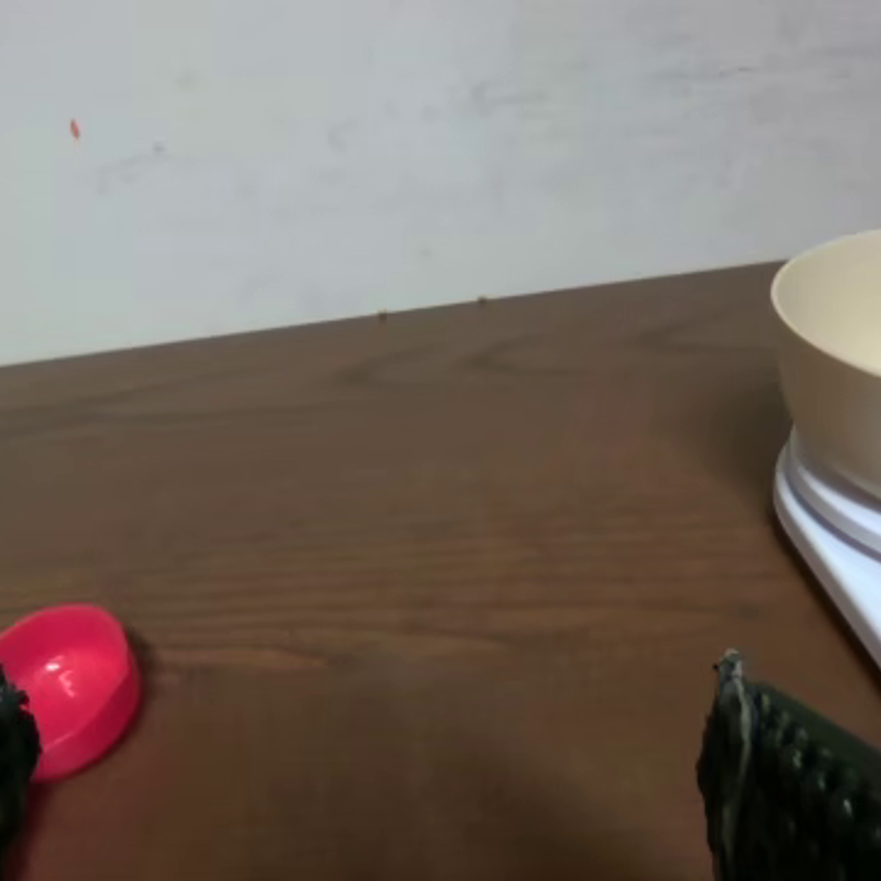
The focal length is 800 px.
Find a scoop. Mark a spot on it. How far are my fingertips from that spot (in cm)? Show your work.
Where the fingertips would meet: at (366, 723), depth: about 9.5 cm
Scoop: at (64, 657), depth: about 30.8 cm
Forward = object depth - fingertip depth = 30.8 - 9.5 = 21.3 cm
Right of the fingertips: about -11.9 cm
Down from the fingertips: about 5.0 cm
Distance = sqrt(forward^2 + right^2 + down^2) = sqrt(21.3^2 + (-11.9)^2 + 5.0^2) = 24.9 cm
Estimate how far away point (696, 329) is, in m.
0.518
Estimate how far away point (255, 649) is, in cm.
33.0
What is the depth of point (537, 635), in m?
0.316
